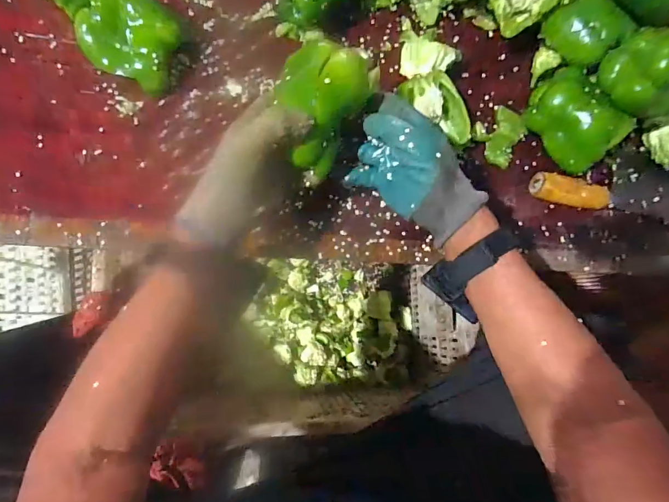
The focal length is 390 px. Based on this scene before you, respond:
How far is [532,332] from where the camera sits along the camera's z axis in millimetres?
321

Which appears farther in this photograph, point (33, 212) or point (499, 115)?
point (499, 115)

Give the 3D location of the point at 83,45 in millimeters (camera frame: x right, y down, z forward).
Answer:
(-281, -228, 431)

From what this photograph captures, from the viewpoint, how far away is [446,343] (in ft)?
2.020

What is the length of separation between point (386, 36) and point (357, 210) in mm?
226

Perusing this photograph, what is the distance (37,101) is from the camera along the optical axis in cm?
43.7

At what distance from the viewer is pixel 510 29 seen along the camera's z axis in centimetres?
48.3

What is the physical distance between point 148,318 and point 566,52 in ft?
1.695

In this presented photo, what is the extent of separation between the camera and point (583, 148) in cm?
46.6

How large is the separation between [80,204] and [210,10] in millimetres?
282

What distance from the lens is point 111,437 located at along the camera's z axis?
0.255 metres

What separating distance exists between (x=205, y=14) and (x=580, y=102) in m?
0.442

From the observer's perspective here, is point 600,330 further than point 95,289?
Yes

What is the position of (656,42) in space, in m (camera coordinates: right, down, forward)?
(0.299, -0.193, 0.405)

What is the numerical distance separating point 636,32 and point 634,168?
0.504 feet

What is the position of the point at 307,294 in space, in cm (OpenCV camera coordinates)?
(-5.5, 8.8, 76.3)

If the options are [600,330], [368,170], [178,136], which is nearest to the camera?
[368,170]

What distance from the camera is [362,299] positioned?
2.543 ft

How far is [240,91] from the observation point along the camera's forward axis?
1.553 feet

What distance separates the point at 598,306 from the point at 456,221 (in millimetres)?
416

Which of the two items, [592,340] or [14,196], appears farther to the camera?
[14,196]

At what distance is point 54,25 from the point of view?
1.485ft

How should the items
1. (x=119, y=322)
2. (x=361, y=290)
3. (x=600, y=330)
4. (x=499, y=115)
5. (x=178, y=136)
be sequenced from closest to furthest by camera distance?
(x=119, y=322)
(x=178, y=136)
(x=499, y=115)
(x=600, y=330)
(x=361, y=290)
